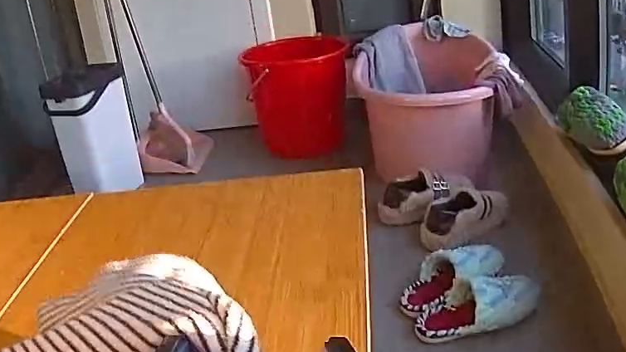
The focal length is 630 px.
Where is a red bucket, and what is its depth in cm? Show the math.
Location: (295, 96)
Edges: (250, 100), (346, 95)
Size in the image = √((346 - 250)² + (100 - 95)²) = 96 px
True size ≈ 28.6 cm
Depth = focal length · true size / size in the image = 630 · 28.6 / 96 = 187.7 cm
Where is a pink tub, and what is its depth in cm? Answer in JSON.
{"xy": [428, 117], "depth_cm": 148.5}
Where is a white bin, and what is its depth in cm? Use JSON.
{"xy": [92, 134], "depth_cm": 169.1}
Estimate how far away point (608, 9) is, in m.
1.158
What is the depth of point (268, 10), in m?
2.021
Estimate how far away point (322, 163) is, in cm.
183.8
